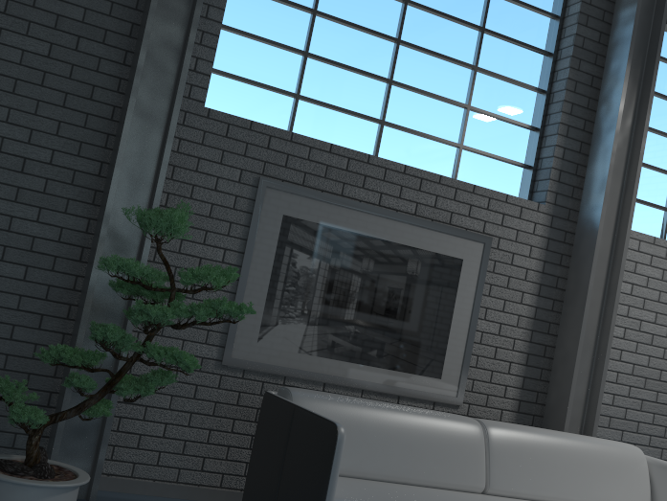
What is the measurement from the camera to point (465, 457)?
4.09 meters

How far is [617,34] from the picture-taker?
5264 millimetres

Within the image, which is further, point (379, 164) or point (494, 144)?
point (494, 144)

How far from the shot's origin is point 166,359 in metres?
3.10

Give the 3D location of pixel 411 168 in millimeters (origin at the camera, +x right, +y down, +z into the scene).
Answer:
(443, -471, 4875)

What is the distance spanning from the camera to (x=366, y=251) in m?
4.75

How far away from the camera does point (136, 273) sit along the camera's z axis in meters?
2.99

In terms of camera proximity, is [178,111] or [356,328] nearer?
[178,111]

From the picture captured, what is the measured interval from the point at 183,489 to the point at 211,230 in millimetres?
1341

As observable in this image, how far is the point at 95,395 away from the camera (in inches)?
126

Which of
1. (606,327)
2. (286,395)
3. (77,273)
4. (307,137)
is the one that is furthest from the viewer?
(606,327)

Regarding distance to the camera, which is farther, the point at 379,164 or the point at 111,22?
the point at 379,164

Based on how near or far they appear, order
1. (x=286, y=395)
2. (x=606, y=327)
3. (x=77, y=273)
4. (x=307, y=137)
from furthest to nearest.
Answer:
(x=606, y=327)
(x=307, y=137)
(x=77, y=273)
(x=286, y=395)

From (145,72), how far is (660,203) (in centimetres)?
367

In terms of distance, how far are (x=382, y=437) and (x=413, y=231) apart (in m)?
1.37

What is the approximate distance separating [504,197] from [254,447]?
222 centimetres

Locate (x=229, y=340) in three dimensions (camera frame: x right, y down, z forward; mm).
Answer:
(-545, 470, 4419)

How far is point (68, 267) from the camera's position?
4116 millimetres

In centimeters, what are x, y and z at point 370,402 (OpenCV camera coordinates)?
(18, 72, 401)

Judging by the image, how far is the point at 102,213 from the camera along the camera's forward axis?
395 centimetres

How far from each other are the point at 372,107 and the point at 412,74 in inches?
13.6

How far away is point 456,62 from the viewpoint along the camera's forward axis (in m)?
5.22

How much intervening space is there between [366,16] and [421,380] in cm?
214
